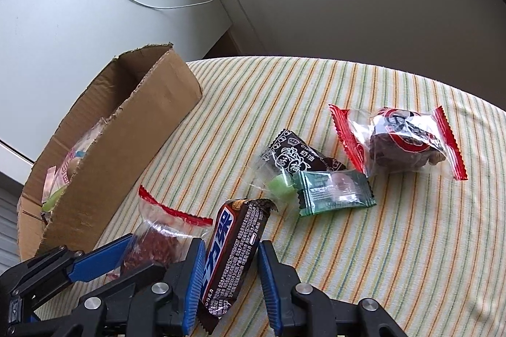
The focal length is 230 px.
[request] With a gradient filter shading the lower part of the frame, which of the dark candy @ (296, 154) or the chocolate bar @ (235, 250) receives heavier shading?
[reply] The chocolate bar
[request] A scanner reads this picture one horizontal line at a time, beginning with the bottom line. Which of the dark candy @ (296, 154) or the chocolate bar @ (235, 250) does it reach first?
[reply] The chocolate bar
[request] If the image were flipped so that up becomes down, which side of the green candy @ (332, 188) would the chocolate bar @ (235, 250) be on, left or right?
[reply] Left
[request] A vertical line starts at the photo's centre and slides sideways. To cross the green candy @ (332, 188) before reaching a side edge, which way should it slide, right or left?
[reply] Right
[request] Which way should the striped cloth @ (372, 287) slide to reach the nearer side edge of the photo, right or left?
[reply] Right
